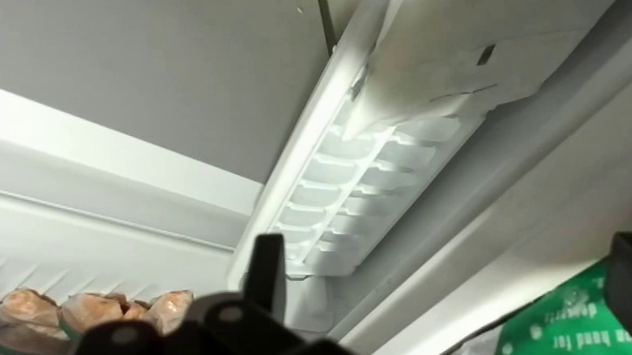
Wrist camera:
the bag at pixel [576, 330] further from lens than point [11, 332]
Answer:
no
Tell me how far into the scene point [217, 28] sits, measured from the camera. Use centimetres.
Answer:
78.5 centimetres
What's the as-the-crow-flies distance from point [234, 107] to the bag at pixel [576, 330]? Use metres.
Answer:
0.597 metres
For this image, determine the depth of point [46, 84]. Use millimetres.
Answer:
556 millimetres
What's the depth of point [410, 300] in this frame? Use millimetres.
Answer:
267 millimetres
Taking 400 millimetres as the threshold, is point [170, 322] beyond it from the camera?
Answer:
yes
